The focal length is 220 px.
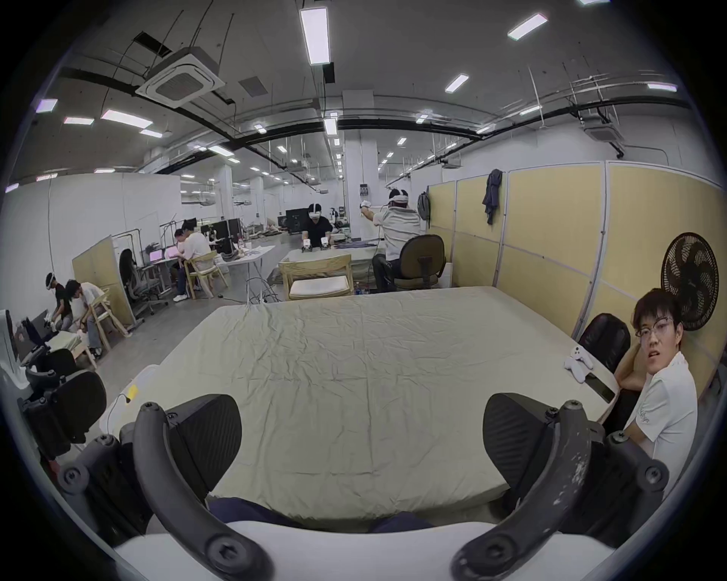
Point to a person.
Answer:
(661,392)

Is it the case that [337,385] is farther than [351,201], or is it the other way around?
[351,201]

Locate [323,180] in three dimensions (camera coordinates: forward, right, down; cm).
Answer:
(701.3, -143.8, -397.1)

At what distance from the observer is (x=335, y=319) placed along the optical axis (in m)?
1.084

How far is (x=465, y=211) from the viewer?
220.7 centimetres

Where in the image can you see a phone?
(600, 388)

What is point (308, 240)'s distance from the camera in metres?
3.076

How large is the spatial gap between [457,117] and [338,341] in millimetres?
8049

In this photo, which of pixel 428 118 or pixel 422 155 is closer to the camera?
pixel 428 118

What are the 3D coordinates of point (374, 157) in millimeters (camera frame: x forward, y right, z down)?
(5947, 329, -4207)

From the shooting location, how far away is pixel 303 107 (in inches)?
173.37

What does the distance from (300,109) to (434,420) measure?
7.031 metres

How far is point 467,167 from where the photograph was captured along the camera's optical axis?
7207mm

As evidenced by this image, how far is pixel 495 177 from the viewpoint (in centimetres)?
153.2

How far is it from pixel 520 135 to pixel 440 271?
6925 millimetres

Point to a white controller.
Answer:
[577, 363]

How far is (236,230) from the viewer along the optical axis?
6031mm

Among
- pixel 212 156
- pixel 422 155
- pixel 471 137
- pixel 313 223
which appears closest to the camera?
pixel 313 223

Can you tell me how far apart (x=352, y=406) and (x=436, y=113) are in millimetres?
7935

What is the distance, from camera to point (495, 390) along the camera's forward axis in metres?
0.559
